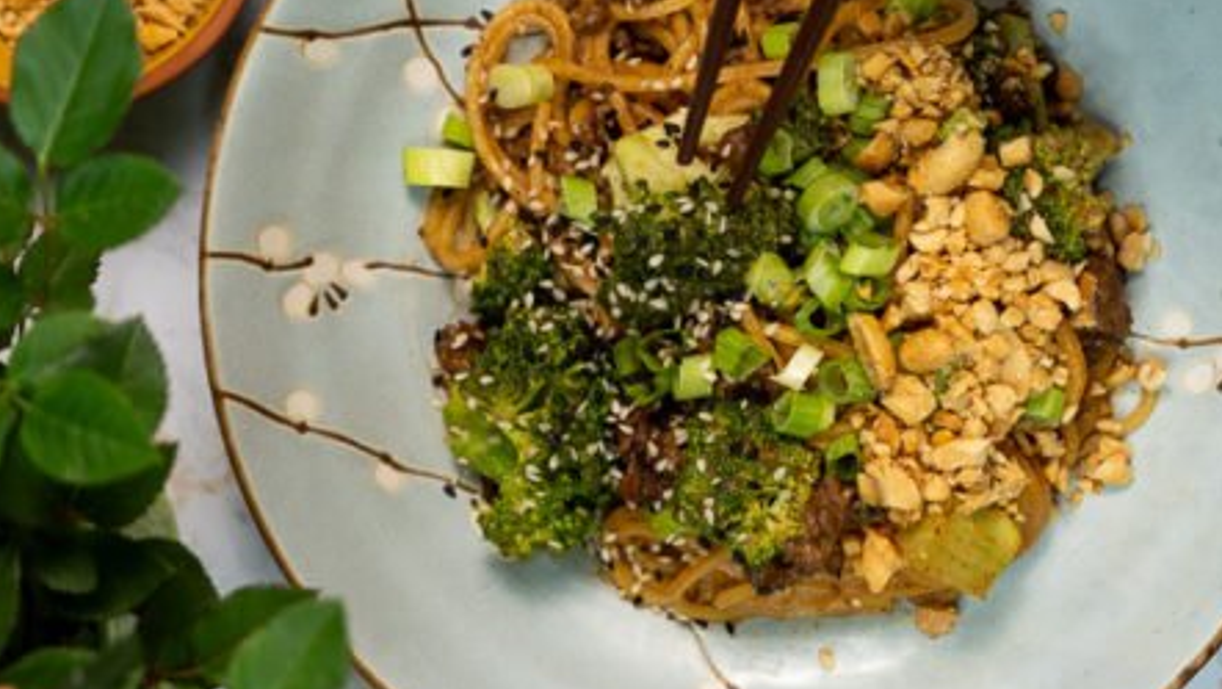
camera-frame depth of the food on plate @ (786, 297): 70 cm.
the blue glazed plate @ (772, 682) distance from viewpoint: 72 cm.
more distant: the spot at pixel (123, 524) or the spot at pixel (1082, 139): The spot at pixel (1082, 139).
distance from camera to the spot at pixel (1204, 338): 71 cm.
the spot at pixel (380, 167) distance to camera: 72 cm.
